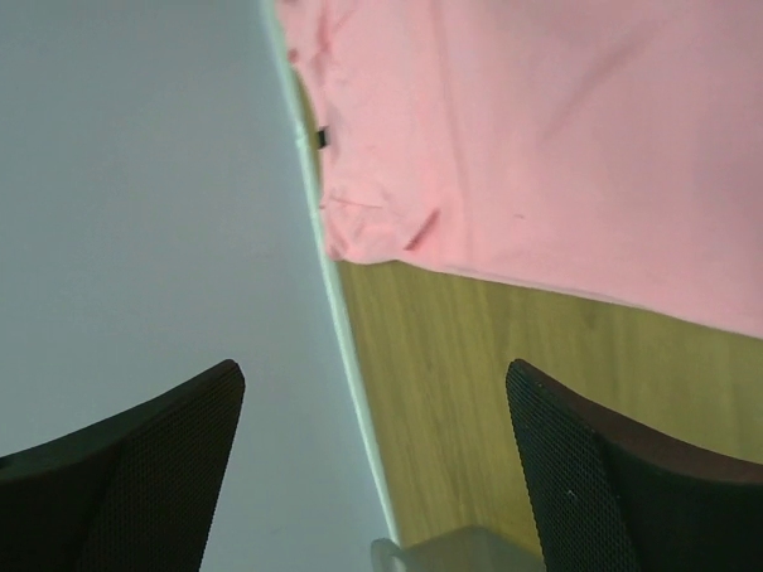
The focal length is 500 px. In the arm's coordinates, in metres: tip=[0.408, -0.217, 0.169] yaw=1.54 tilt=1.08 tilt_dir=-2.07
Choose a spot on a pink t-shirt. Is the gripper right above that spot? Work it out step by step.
Pink t-shirt: at (587, 148)
Where the gripper would land: (662, 266)
Error right in the picture ≈ -0.048 m
Error up in the picture ≈ 0.044 m
Picture right, in the arm's axes = (cos(yaw), sin(yaw)) = (cos(1.54), sin(1.54)) = (0.031, 1.000)
Picture up, in the arm's axes = (-sin(yaw), cos(yaw)) = (-1.000, 0.031)
Move = error right · picture right + error up · picture up = -0.048 · (0.031, 1.000) + 0.044 · (-1.000, 0.031) = (-0.045, -0.047) m
Goal = tip + move = (0.408, -0.217) + (-0.045, -0.047) = (0.363, -0.264) m
Distance to move = √((-0.045)² + (-0.047)²) = 0.065 m
Lined up (within 0.02 m)? 0.065 ≥ 0.02, so no
